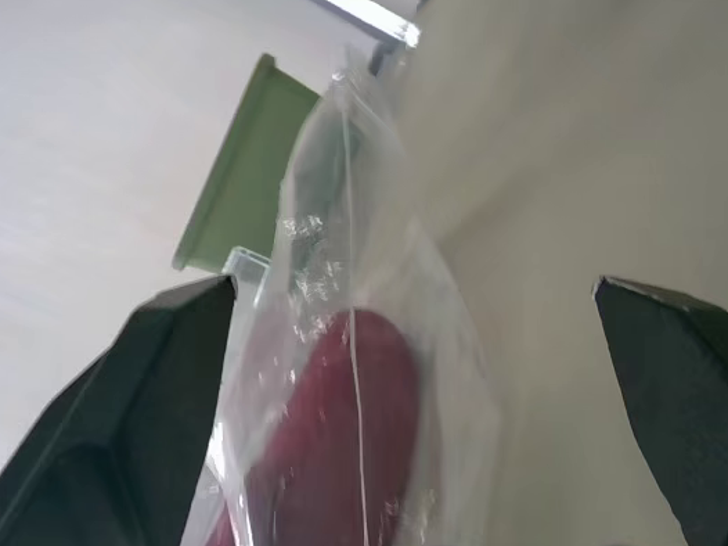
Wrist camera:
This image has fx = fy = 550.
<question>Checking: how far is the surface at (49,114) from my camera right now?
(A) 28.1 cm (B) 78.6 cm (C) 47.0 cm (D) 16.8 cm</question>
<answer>(B)</answer>
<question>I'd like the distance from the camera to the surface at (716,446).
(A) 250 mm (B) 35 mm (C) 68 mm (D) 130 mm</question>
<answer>(C)</answer>
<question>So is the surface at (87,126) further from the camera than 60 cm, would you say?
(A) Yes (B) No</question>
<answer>(A)</answer>
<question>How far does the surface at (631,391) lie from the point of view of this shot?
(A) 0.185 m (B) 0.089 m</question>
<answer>(B)</answer>
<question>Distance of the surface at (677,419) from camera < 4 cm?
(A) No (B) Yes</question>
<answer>(A)</answer>
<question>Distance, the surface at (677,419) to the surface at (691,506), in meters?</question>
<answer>0.012 m.</answer>
